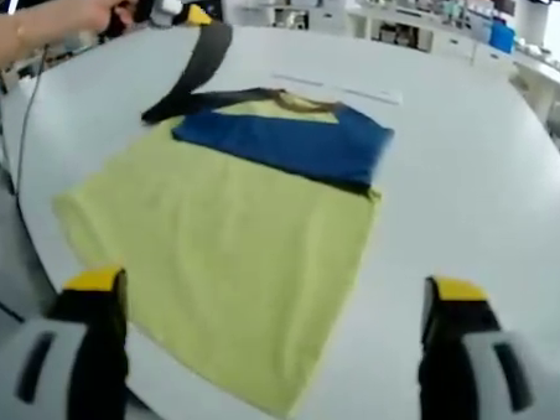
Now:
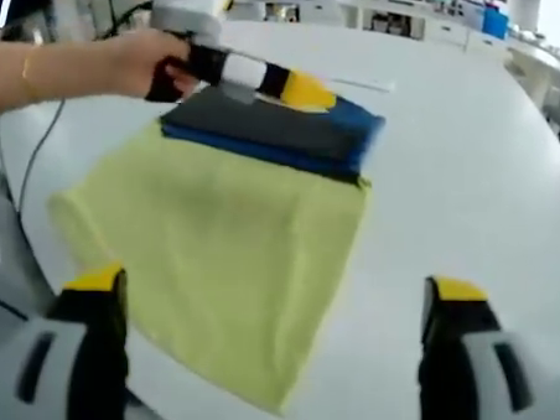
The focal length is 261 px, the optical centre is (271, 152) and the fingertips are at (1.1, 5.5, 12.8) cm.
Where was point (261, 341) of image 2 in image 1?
[269, 347]
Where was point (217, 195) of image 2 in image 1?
[226, 199]
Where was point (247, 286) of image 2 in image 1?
[255, 292]
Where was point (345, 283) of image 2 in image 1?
[353, 291]
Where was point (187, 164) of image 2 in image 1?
[196, 168]
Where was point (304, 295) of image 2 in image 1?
[313, 302]
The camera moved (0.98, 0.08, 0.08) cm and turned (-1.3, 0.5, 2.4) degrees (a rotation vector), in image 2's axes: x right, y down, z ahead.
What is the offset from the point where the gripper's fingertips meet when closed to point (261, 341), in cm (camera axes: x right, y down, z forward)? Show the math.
In image 1: (269, 347)
Lens distortion: too large to triangulate
Depth ≈ 15.3 cm
Right of the camera ≈ -0.7 cm
Down from the camera ≈ 13.7 cm
From the fingertips = (right, down, depth) − fingertips = (-0.7, 13.7, 15.3) − (1.1, 5.5, 12.8) = (-1.8, 8.2, 2.5) cm
Between the fingers? no
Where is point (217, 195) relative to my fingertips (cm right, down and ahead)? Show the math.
In image 1: (226, 199)
Lens distortion: small
Corrected for the turn = (226, 199) rotated by (1.3, -0.5, -2.4) degrees = (226, 195)
Shift in x = 226 − 217 = 9 px, too small to triangulate
Depth ≈ 26.6 cm
Right of the camera = (x − centre x) × depth ÷ focal length = (217 − 271) × 26.6 ÷ 261 = -5.5 cm
Down from the camera = (y − centre y) × depth ÷ focal length = (195 − 152) × 26.6 ÷ 261 = 4.4 cm
From the fingertips = (right, down, depth) − fingertips = (-5.5, 4.4, 26.6) − (1.1, 5.5, 12.8) = (-6.6, -1.1, 13.8) cm
Between the fingers? no
